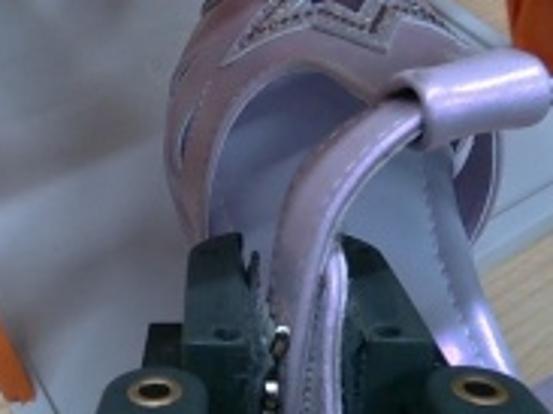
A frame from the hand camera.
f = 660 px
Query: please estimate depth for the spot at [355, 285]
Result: about 8.9 centimeters
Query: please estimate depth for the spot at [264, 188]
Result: about 13.9 centimeters
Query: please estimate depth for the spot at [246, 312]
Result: about 8.4 centimeters
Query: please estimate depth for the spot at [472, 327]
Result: about 13.1 centimeters
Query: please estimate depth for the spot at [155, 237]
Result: about 20.6 centimeters
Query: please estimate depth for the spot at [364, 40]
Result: about 10.9 centimeters
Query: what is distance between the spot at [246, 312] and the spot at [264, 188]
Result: about 5.8 centimeters
